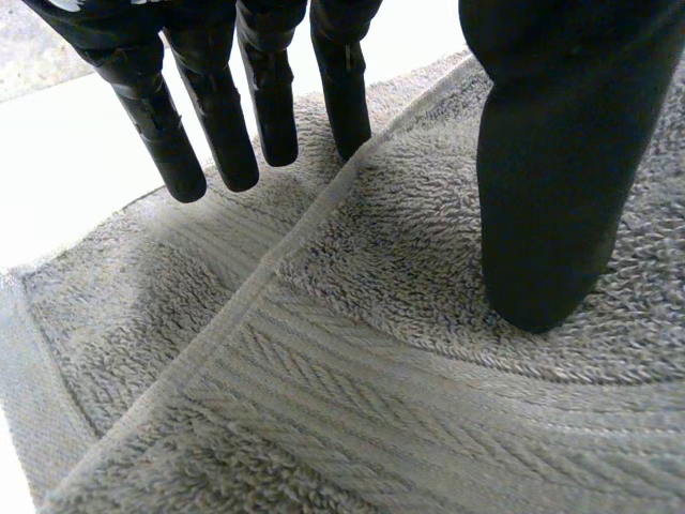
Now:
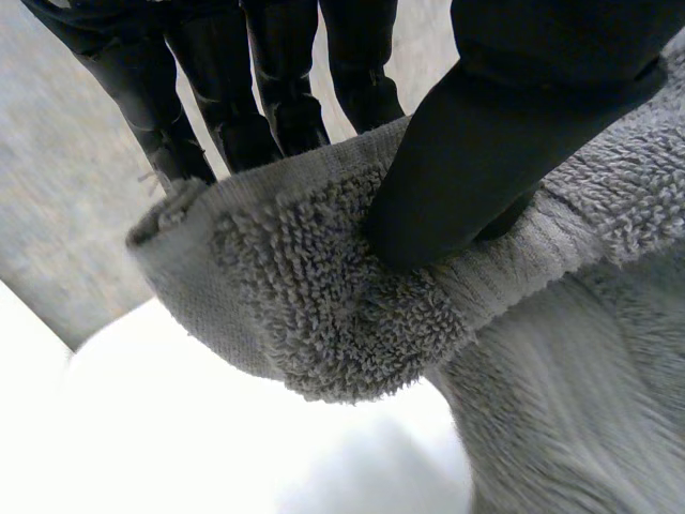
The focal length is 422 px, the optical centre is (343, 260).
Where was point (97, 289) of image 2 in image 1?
out of view
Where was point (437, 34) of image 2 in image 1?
out of view
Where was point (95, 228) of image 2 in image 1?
out of view
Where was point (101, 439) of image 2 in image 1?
out of view
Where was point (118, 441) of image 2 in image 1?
out of view
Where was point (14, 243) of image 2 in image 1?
out of view
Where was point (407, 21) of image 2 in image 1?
out of view
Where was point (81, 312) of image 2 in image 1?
out of view
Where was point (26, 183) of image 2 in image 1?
out of view
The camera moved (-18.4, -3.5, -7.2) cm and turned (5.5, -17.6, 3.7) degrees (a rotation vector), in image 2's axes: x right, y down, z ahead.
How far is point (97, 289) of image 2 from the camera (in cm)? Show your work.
Match in image 1: out of view, so can't triangulate
Estimated depth ≈ 64.7 cm
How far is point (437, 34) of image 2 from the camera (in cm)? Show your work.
Match in image 1: out of view, so can't triangulate
Estimated depth ≈ 72.0 cm
